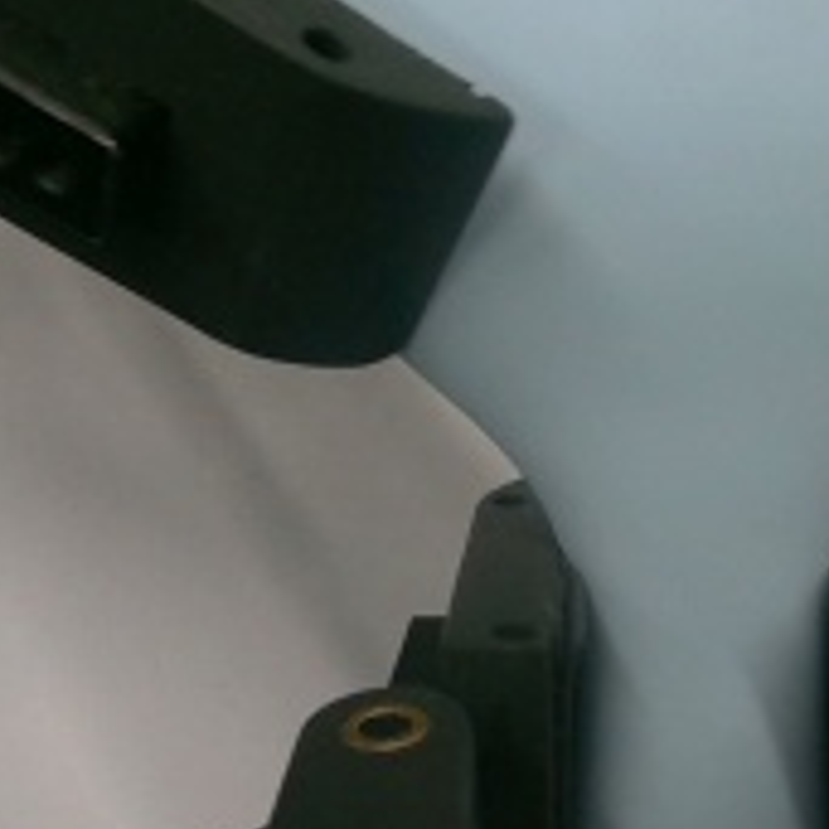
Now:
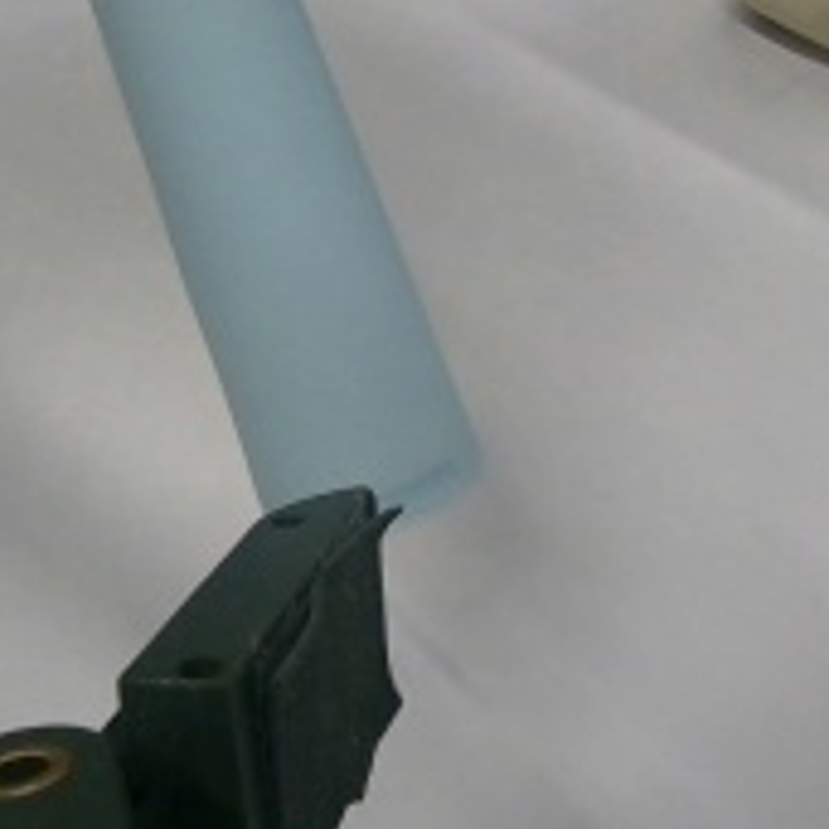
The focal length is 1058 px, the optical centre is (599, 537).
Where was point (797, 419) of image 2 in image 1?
out of view
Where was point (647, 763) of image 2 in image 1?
out of view
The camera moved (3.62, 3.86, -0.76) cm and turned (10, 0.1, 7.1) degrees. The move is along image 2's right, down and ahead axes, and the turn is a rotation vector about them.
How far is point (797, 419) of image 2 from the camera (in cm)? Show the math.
In image 1: out of view, so can't triangulate
Depth by eye ≈ 19.7 cm
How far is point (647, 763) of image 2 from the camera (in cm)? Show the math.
In image 1: out of view, so can't triangulate
Depth by eye ≈ 15.8 cm
